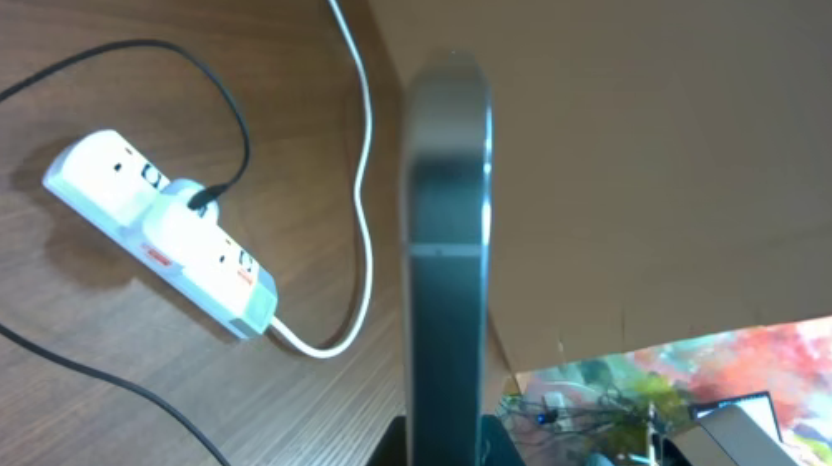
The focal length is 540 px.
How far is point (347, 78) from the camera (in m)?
0.771
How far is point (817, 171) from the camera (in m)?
0.765
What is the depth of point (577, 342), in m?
0.976
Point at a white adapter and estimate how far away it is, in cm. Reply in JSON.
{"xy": [103, 178], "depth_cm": 38.1}
